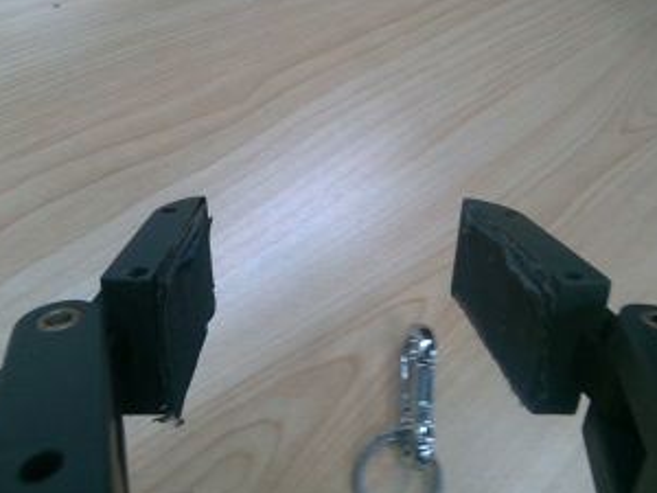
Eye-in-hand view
<question>Is a clip in the frame? True or false?</question>
<answer>True.</answer>
